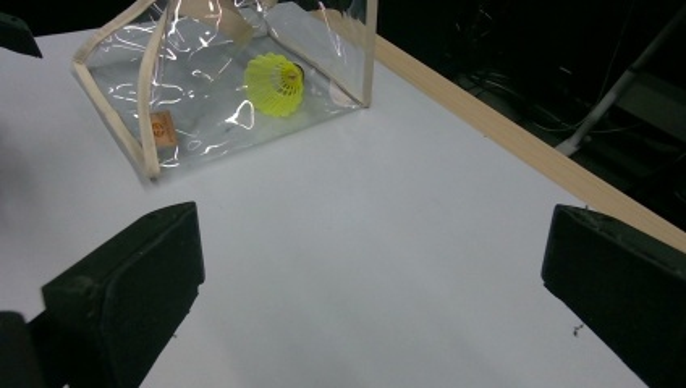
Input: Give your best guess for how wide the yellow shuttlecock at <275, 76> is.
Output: 5.7 cm
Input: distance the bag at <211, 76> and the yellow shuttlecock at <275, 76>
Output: 8.9 cm
